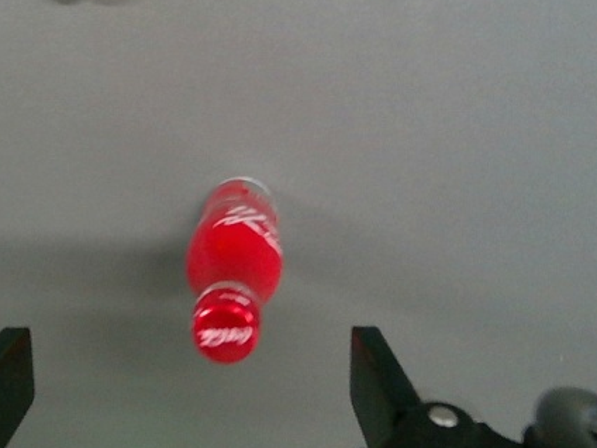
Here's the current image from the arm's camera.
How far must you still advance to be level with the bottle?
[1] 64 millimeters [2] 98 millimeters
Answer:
2
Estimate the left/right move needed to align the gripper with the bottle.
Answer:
Right: 16 millimeters
